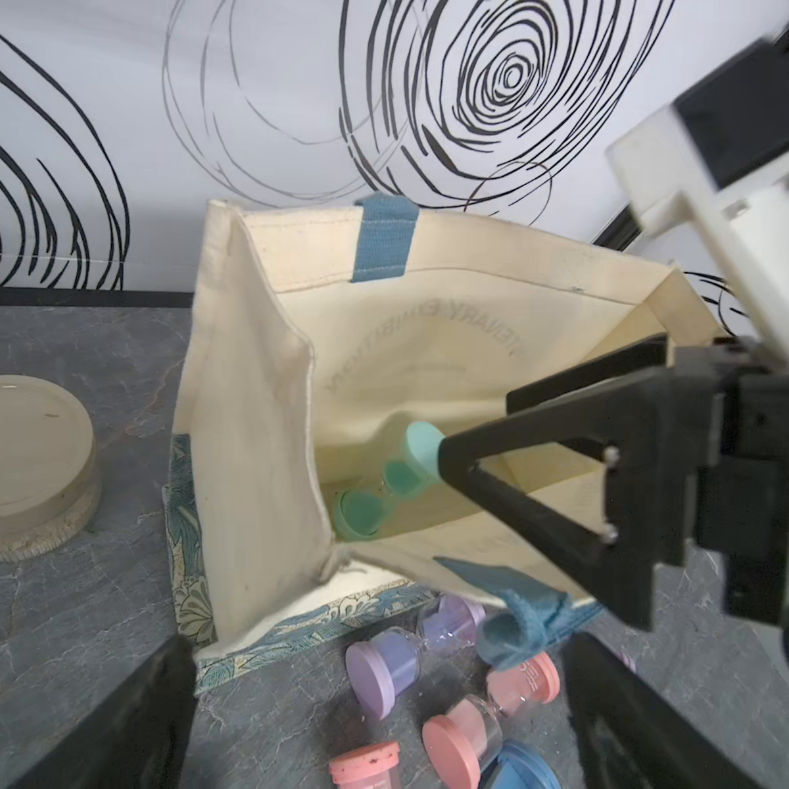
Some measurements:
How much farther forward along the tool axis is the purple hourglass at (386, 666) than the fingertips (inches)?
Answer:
Looks like 4.6 inches.
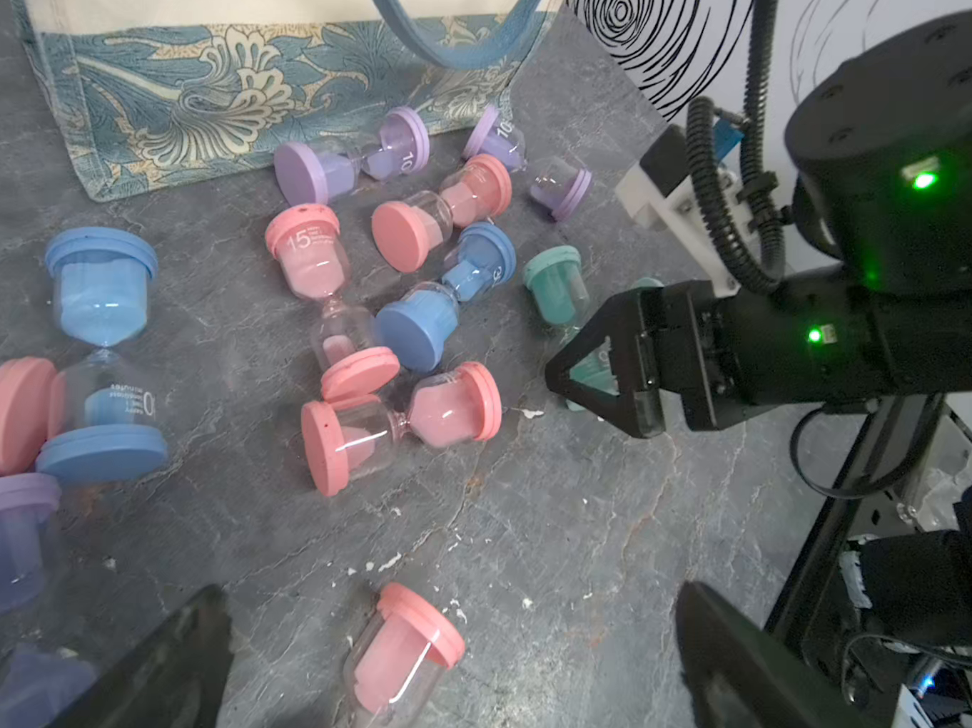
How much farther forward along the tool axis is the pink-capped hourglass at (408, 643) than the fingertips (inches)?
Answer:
Looks like 2.4 inches.
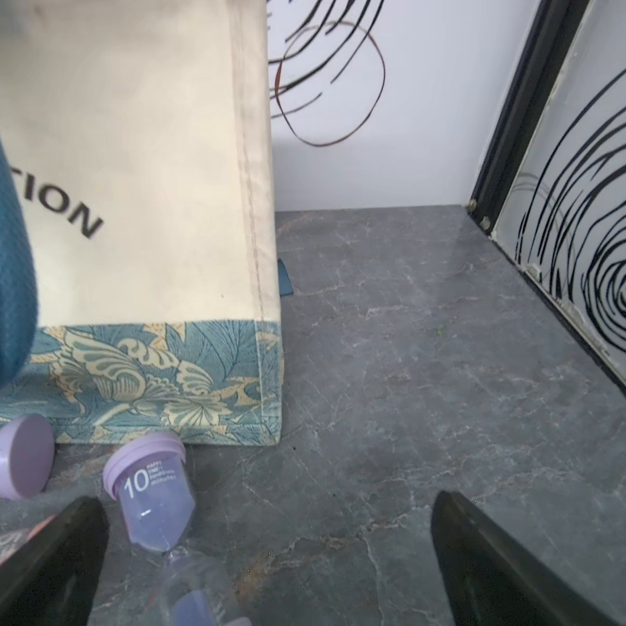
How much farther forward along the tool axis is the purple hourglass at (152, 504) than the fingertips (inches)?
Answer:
Looks like 2.0 inches.
